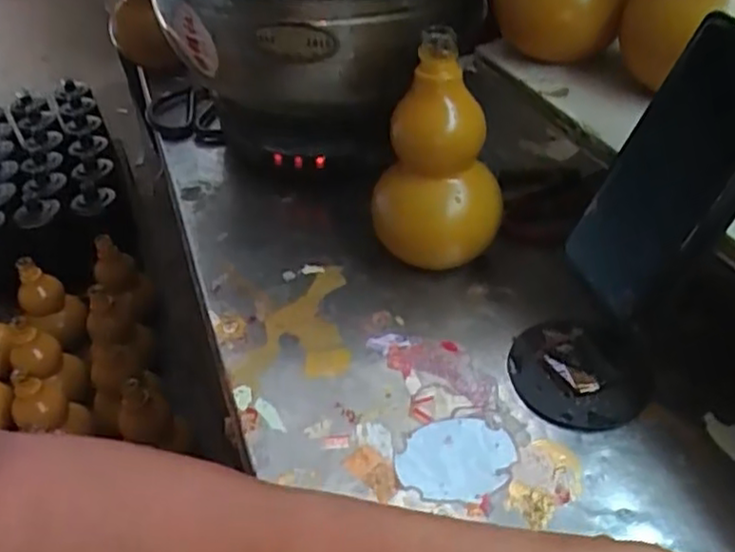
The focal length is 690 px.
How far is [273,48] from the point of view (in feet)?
1.74

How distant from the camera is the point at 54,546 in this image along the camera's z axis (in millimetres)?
286

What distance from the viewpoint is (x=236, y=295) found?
1.713 ft

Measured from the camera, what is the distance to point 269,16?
0.51 metres

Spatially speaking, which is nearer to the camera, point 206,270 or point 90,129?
point 206,270

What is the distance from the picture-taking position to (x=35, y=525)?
287 mm

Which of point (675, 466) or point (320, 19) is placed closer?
point (675, 466)

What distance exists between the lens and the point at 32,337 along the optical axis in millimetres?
1004

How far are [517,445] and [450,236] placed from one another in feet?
0.56

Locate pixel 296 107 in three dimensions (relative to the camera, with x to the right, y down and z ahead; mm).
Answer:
(-60, -143, 592)

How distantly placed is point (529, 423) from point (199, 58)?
0.37 meters

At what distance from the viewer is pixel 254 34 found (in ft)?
1.72

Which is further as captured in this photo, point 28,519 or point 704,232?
point 704,232

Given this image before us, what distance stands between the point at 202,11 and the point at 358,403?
12.33 inches

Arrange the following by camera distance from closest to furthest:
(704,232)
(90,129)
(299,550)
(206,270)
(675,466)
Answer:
(299,550) < (704,232) < (675,466) < (206,270) < (90,129)

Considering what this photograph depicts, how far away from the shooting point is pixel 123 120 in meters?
1.88

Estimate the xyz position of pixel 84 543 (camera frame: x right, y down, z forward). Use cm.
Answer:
(-11.3, 10.7, 28.5)

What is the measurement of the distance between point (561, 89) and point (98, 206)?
3.024ft

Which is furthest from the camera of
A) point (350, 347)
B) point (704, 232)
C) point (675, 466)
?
point (350, 347)

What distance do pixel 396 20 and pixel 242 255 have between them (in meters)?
0.22

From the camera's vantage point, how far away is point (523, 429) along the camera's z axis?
428 millimetres

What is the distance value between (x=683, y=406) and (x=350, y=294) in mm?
243

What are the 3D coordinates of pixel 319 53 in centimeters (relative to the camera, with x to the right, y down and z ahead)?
(-3.5, -16.5, 51.5)
